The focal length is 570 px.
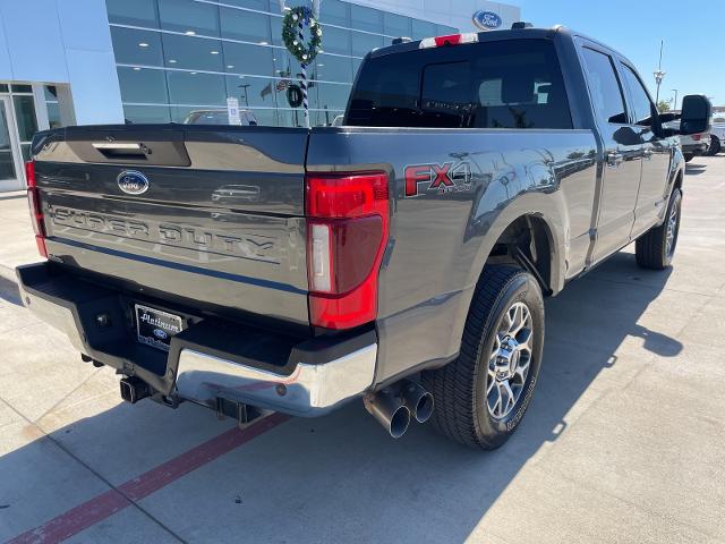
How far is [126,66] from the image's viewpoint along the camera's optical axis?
15.7 m

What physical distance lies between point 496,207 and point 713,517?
1517 mm

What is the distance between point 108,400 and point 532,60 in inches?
131

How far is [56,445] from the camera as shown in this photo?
2932 millimetres

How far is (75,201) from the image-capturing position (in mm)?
2570

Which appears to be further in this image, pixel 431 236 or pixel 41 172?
pixel 41 172

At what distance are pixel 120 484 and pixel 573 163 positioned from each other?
2794 millimetres

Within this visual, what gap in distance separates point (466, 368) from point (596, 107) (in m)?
2.17

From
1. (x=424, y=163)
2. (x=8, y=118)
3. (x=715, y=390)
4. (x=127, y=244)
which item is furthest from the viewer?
(x=8, y=118)

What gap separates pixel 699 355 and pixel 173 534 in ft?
11.3

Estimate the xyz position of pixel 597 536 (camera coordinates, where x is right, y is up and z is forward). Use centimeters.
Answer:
(91, -103, 222)

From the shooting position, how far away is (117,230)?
2.40m

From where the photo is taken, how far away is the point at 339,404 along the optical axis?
6.15ft

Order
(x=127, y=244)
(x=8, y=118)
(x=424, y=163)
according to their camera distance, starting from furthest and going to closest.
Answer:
(x=8, y=118)
(x=127, y=244)
(x=424, y=163)

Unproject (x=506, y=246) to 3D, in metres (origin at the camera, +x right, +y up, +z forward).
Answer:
(0.73, 0.13, 2.91)

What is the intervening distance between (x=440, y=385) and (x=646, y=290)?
12.1 feet

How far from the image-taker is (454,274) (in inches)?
86.4

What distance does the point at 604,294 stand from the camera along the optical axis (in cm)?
526

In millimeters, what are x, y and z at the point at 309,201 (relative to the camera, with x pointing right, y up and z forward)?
(-163, 219, 1769)

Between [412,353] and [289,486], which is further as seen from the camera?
[289,486]

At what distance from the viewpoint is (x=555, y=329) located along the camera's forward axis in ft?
14.4

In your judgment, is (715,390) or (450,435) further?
(715,390)

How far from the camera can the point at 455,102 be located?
388 centimetres
